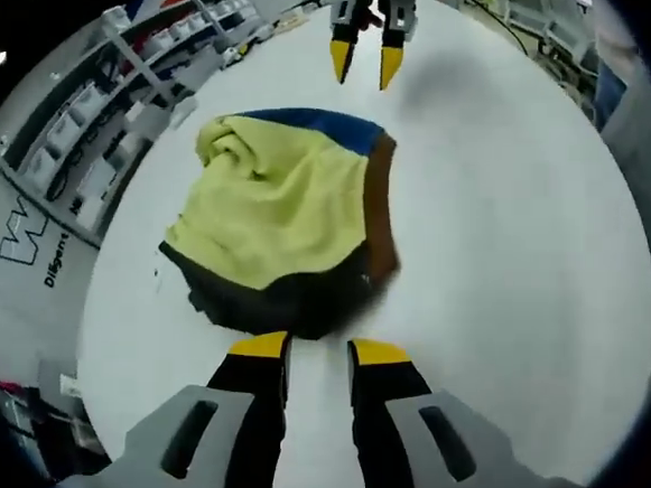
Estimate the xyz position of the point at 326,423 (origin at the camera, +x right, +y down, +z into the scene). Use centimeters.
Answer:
(0.2, 12.2, 12.8)

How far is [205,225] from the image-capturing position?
184 mm

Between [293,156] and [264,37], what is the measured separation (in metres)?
1.207

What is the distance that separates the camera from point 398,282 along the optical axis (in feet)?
0.505

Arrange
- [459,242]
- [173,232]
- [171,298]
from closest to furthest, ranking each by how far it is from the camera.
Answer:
[459,242], [173,232], [171,298]

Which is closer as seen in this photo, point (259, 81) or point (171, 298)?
point (171, 298)

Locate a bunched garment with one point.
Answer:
(282, 217)

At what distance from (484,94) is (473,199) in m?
0.161

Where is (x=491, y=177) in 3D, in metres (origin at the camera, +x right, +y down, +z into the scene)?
(0.135, -0.052, 0.153)

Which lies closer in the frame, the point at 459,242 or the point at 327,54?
the point at 459,242

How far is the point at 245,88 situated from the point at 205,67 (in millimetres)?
988

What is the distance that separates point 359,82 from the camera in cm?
28.7

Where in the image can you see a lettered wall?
(30,245)

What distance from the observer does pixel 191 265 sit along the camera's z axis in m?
0.181

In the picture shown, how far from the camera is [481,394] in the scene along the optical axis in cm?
9.9

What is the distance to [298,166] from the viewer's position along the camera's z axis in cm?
23.1

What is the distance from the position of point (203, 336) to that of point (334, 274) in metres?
0.147

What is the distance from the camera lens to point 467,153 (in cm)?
17.1

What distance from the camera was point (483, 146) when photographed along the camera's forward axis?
0.547 ft

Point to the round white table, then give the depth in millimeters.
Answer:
(505, 256), 127 millimeters
